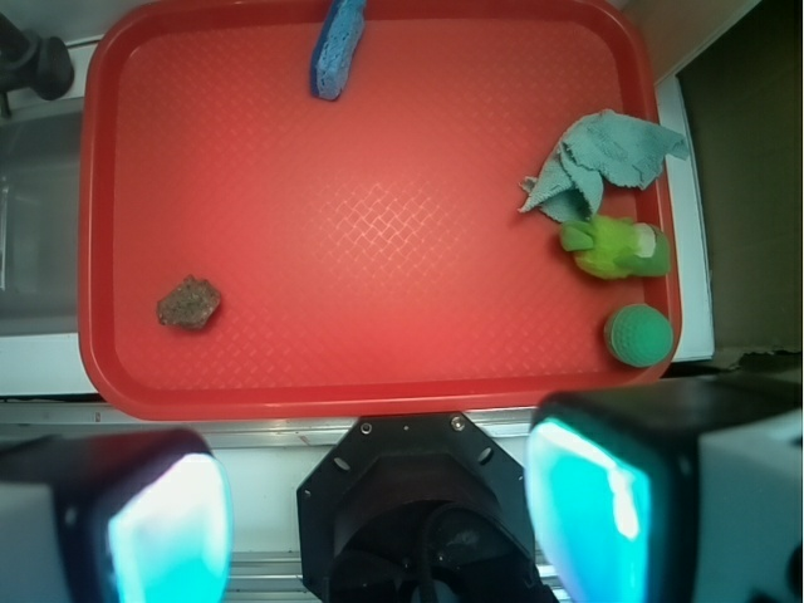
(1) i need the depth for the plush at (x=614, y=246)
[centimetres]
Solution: It's 25.7 centimetres away.
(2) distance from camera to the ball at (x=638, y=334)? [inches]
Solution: About 10.0 inches.
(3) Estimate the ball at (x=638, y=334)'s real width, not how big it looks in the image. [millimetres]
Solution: About 40 millimetres.
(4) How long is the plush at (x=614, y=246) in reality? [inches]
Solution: close to 2.7 inches
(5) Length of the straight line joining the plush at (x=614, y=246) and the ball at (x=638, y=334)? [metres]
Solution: It's about 0.057 metres.
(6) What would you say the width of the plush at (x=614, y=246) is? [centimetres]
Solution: Looks like 3.9 centimetres.
